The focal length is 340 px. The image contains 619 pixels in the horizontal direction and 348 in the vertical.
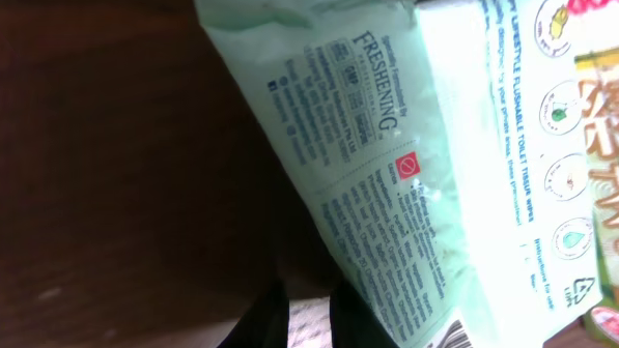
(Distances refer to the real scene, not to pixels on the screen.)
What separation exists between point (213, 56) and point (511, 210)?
0.087m

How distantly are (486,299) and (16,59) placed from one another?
13.2cm

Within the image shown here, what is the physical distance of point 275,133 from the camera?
0.070m

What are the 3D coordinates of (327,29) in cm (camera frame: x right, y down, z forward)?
(0.4, -2.9, 6.8)

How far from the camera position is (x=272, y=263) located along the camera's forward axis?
0.315 feet

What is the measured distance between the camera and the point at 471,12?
7.3 cm

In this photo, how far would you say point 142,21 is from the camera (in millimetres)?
78

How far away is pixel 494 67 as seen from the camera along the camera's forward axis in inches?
3.09

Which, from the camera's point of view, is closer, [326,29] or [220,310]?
[326,29]

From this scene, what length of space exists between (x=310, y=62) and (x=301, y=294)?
2.63 inches

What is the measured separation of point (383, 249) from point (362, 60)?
43mm

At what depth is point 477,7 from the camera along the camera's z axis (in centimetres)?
7.3

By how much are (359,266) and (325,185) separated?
0.022m

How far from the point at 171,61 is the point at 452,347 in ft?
0.353

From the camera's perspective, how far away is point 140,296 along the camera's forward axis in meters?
0.089

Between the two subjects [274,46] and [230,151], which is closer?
[274,46]

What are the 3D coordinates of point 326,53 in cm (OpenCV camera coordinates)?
(0.3, -2.4, 6.7)

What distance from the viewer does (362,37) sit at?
0.068 m

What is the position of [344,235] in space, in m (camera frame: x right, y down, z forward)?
(0.008, 0.014, 0.077)

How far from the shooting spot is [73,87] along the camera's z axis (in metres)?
0.077

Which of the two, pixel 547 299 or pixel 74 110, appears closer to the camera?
pixel 74 110
